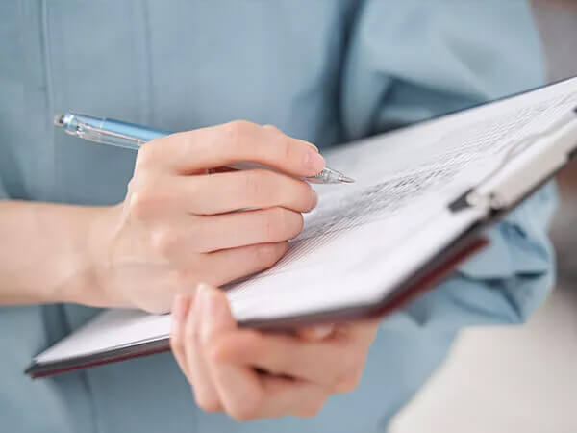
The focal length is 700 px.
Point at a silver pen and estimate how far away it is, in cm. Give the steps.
Location: (146, 135)
Edge pixels: (54, 120), (354, 181)
Size in pixels = sqrt((354 - 54)**2 + (181 - 120)**2) = 306 px
Actual size ~ 13.7 cm
Depth = focal length * actual size / size in pixels = 700 * 13.7 / 306 = 31.3 cm
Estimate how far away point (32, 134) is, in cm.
35.5
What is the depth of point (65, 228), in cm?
34.3
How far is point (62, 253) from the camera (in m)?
0.347
